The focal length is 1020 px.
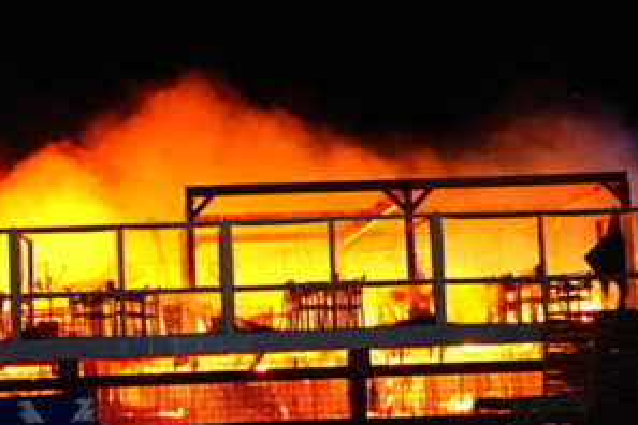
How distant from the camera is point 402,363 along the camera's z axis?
15205 millimetres

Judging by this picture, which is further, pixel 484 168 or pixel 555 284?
pixel 484 168

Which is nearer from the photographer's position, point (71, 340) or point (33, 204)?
point (71, 340)

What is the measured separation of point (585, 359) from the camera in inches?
503

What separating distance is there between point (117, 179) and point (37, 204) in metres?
1.98

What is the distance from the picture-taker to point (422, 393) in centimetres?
1506

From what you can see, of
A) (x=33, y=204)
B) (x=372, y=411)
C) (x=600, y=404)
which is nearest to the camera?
(x=600, y=404)

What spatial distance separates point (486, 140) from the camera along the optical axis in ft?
89.2

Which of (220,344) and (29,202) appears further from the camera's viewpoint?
(29,202)

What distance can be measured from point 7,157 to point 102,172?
2.87 metres

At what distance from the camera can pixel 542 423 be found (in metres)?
12.4

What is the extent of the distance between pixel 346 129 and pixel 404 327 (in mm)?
13766

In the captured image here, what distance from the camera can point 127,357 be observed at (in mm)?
12878

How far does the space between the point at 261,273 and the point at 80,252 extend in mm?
4158

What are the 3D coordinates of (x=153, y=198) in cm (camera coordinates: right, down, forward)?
(-378, -33, 2327)

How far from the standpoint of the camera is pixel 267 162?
24.4 meters

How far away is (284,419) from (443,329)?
271 cm

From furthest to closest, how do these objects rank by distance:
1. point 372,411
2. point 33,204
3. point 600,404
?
point 33,204
point 372,411
point 600,404

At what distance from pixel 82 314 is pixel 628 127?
18707mm

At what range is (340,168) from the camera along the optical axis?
25.0 meters

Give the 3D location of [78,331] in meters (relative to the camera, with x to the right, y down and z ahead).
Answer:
(-3.43, 1.69, 14.27)

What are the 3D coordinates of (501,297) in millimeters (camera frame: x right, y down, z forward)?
(2739, 1303, 15903)

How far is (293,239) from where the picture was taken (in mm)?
18993
